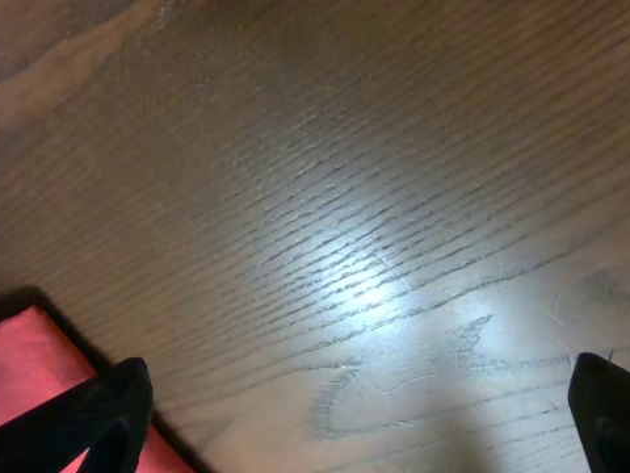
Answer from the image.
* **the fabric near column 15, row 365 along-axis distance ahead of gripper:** 0.102 m.
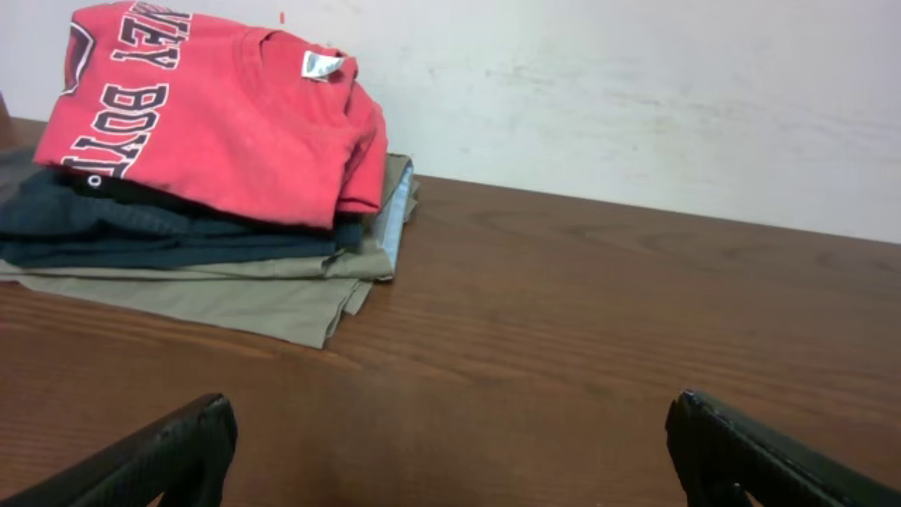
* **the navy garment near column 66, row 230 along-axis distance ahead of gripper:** 0.227 m.
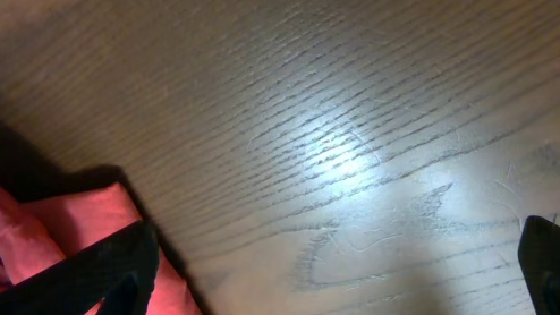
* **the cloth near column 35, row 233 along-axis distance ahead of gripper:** 0.080 m.
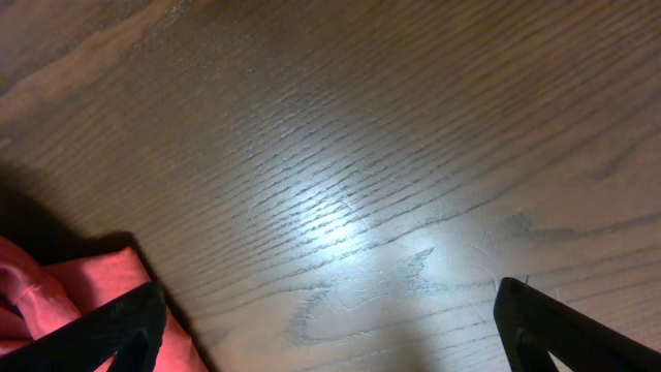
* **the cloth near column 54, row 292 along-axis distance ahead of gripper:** 0.080 m.
